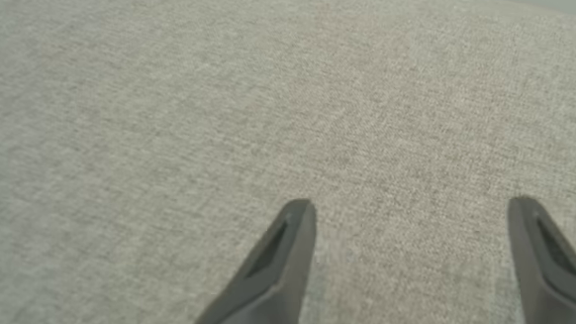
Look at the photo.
**Question:** Give me the depth of pixel [508, 244].
**Answer:** Somewhere near 11.5 cm.

**Question:** Let me check the distance from pixel [134, 72] to pixel [184, 126].
**Answer:** Roughly 3.7 cm in a straight line.

**Question:** How far is pixel [565, 317] from where the picture was taken?
**Answer:** About 6.9 cm from the camera.

**Question:** Tell me the depth offset from pixel [184, 126] to pixel [81, 68].
**Answer:** My estimate is 2.8 cm.

**Question:** What's the camera depth reading for pixel [69, 175]?
**Answer:** 14.6 cm, roughly.

**Question:** Distance of pixel [508, 244] relative to pixel [69, 175]?
**Answer:** About 11.8 cm.

